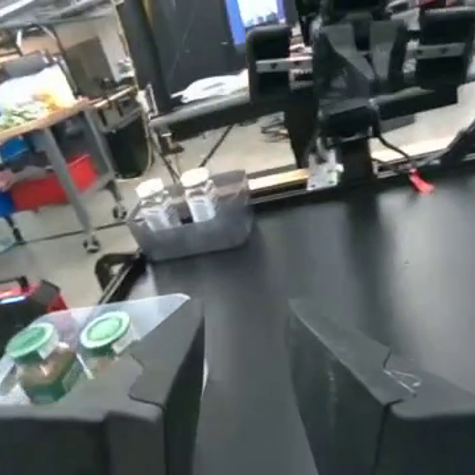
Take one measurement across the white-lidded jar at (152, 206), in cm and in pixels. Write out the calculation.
Actual size ≈ 5.6 cm
Edge pixels: (139, 212), (170, 200)
Apparent size = √((170 − 139)² + (212 − 200)²) = 33 px
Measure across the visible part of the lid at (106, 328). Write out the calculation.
Actual size ≈ 4.4 cm
Edge pixels: (80, 342), (129, 318)
Apparent size = √((129 − 80)² + (342 − 318)²) = 55 px
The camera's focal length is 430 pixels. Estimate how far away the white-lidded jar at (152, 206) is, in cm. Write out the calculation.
Depth = focal length × actual size / apparent size = 430 × 5.6 / 33 = 73.0 cm
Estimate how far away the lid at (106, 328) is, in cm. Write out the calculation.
Depth = focal length × actual size / apparent size = 430 × 4.4 / 55 = 34.4 cm
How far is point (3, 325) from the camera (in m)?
1.985
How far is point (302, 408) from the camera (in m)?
0.092
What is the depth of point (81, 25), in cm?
512.8
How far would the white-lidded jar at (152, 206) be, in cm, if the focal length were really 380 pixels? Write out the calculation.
Depth = focal length × actual size / apparent size = 380 × 5.6 / 33 = 64.5 cm
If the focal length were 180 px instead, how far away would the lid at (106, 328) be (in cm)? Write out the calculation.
Depth = focal length × actual size / apparent size = 180 × 4.4 / 55 = 14.4 cm
